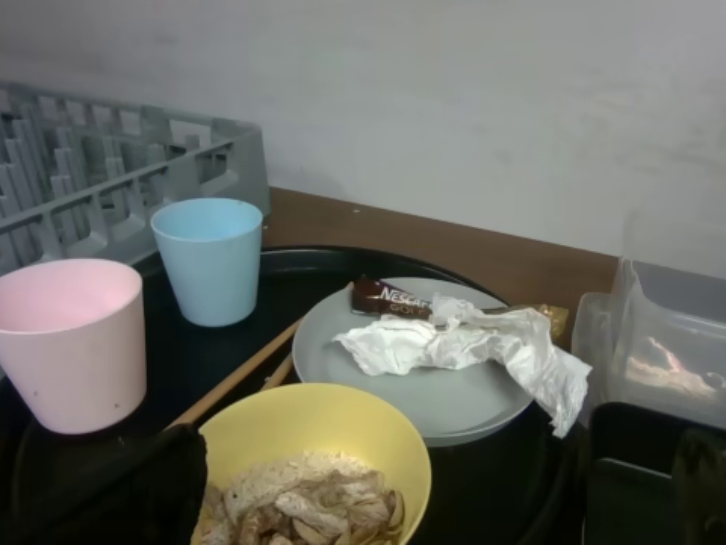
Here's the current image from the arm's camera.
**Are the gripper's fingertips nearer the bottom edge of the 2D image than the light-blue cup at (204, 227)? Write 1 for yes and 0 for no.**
1.

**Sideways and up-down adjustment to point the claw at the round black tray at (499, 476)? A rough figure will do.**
That's 4 centimeters right and 16 centimeters down.

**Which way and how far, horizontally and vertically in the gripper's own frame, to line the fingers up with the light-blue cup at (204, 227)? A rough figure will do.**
The in-plane displacement from the gripper axis to the light-blue cup at (204, 227) amounts to 19 centimeters left and 6 centimeters down.

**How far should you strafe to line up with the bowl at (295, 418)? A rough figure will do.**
My estimate is 8 centimeters left.

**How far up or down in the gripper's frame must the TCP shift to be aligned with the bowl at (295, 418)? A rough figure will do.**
The gripper's vertical error to the bowl at (295, 418), expressed in its own frame, is 12 centimeters down.

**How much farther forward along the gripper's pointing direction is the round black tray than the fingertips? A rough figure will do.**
That'd be 15 centimeters.

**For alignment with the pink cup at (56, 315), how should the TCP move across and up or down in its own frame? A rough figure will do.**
The alignment correction needed for the pink cup at (56, 315) in the tool frame is 23 centimeters left and 7 centimeters down.

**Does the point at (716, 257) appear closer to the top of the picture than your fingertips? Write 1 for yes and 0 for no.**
1.

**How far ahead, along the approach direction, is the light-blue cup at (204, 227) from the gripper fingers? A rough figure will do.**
Something like 30 centimeters.

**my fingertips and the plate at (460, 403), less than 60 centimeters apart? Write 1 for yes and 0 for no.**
1

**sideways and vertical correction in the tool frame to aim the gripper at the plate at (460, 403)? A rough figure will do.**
Aligning the claw with the plate at (460, 403) in gripper coordinates takes 1 centimeter right and 16 centimeters down.

